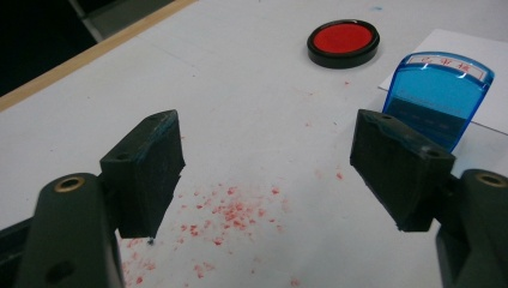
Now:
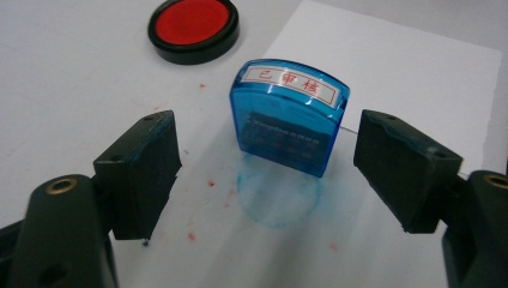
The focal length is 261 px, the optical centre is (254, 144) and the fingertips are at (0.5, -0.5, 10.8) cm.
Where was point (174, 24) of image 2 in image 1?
[328, 39]
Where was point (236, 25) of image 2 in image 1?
[377, 43]
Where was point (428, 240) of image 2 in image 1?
out of view
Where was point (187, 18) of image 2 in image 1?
[338, 36]
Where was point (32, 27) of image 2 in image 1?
[222, 39]
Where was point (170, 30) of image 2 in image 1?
[325, 42]
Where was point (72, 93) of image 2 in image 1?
[249, 79]
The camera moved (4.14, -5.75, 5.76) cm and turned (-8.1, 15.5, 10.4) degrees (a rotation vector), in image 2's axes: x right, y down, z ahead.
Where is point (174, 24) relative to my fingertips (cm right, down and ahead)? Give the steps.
Match in image 1: (328, 39)
Lens distortion: small
Corrected for the turn = (328, 39) rotated by (8.1, -15.5, -10.4) degrees = (234, -9)
Shift in x = 234 - 174 = 60 px
Pixels from centre = 234 - 254 = -20 px
Depth = (focal length * move right - pixels from centre * move ahead) / shift = (261 * 4.14 - (-20) * 5.76) / 60 = (1080.54 - (-115.2)) / 60 = 1195.74 / 60 = 19.9 cm
Right of the camera = (x - centre x) * depth / focal length = (174 - 254) * 19.9 / 261 = -6.1 cm
Down from the camera = (y - centre y) * depth / focal length = (24 - 144) * 19.9 / 261 = -9.1 cm
From the fingertips = (right, down, depth) - fingertips = (-6.1, -9.1, 19.9) - (0.5, -0.5, 10.8) = (-6.6, -8.6, 9.1) cm
Is that point where the fingertips would close? no
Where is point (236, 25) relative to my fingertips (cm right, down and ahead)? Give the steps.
Match in image 1: (377, 43)
Lens distortion: small
Corrected for the turn = (377, 43) rotated by (8.1, -15.5, -10.4) degrees = (282, -7)
Shift in x = 282 - 236 = 46 px
Pixels from centre = 282 - 254 = 28 px
Depth = (focal length * move right - pixels from centre * move ahead) / shift = (261 * 4.14 - 28 * 5.76) / 46 = (1080.54 - 161.28) / 46 = 919.26 / 46 = 20.0 cm
Right of the camera = (x - centre x) * depth / focal length = (236 - 254) * 20.0 / 261 = -1.4 cm
Down from the camera = (y - centre y) * depth / focal length = (25 - 144) * 20.0 / 261 = -9.1 cm
From the fingertips = (right, down, depth) - fingertips = (-1.4, -9.1, 20.0) - (0.5, -0.5, 10.8) = (-1.9, -8.6, 9.2) cm
Is that point where the fingertips would close? no
